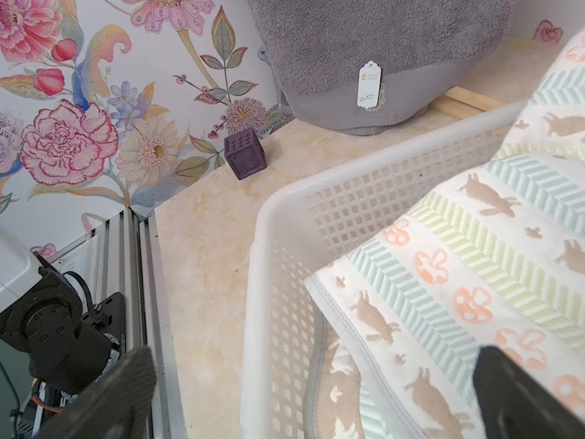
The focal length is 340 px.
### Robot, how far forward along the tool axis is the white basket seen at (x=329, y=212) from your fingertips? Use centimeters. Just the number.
24.7

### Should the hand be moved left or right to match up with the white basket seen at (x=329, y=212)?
right

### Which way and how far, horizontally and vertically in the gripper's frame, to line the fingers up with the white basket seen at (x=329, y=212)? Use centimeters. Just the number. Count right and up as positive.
[1.5, -10.2]

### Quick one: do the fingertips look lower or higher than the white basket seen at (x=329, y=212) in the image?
lower

